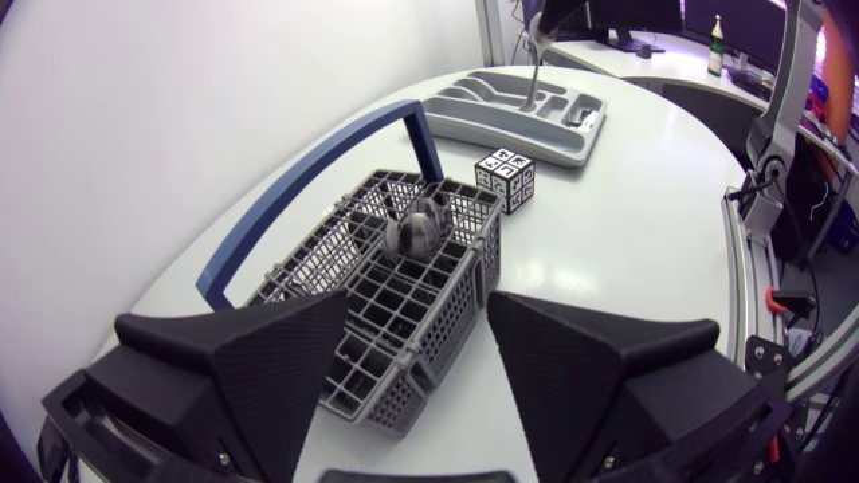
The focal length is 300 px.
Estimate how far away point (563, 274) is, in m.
0.32
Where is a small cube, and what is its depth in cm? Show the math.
Pixel: (505, 168)
Edges: (487, 155), (529, 197)
Size in the image = √((529 − 487)² + (197 − 155)²) = 59 px
Real size ≈ 8.3 cm
Depth = focal length × real size / size in the image = 300 × 8.3 / 59 = 42.2 cm
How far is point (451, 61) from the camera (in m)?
1.10
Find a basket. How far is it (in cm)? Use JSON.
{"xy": [416, 297], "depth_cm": 20.9}
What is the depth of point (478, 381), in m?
0.26
